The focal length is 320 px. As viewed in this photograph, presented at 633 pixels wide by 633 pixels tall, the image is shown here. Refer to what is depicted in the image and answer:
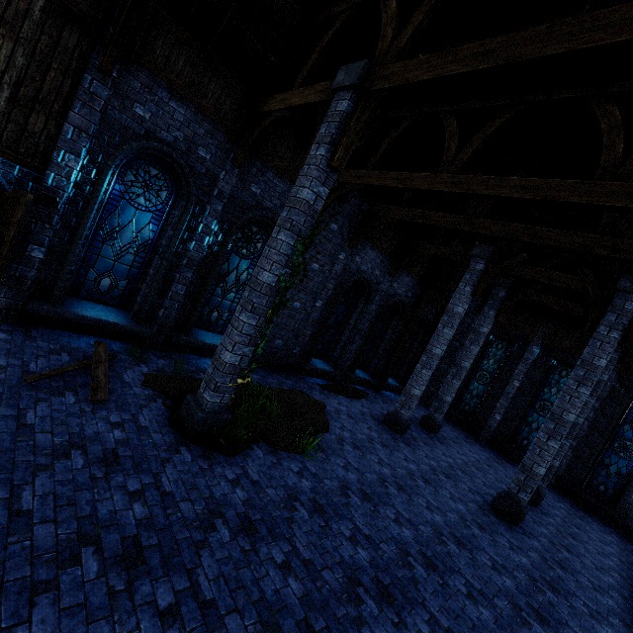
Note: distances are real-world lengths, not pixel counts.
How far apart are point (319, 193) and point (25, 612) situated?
5.98 m

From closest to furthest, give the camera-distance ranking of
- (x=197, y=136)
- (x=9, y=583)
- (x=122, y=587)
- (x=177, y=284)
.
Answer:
(x=9, y=583), (x=122, y=587), (x=197, y=136), (x=177, y=284)

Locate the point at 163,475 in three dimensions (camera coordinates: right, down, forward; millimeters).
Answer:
(-2207, 2292, 4570)

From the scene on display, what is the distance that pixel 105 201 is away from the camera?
6809 millimetres

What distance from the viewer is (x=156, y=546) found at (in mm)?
3555

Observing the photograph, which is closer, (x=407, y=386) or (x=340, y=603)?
(x=340, y=603)

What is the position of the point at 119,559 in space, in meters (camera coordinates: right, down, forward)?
(-2.03, 2.49, 3.25)

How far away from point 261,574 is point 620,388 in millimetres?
16903

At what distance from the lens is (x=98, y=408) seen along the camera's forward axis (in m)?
5.27

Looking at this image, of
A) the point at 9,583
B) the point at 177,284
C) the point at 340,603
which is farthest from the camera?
the point at 177,284

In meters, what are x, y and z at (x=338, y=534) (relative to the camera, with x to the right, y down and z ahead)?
(0.36, 3.50, 5.07)

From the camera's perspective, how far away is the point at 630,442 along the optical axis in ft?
43.3

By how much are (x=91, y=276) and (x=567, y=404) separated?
12.5 m

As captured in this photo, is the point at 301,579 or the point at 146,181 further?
the point at 146,181

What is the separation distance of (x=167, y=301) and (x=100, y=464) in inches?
191

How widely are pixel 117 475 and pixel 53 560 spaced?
4.10ft

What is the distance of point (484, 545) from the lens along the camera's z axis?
6.82 metres

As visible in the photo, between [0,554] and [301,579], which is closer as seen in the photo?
[0,554]

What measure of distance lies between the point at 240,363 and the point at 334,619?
3.78m

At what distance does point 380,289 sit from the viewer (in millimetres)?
13750

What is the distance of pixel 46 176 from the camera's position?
240 inches

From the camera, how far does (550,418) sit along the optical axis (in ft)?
28.3

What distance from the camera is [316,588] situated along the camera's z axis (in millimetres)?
3969
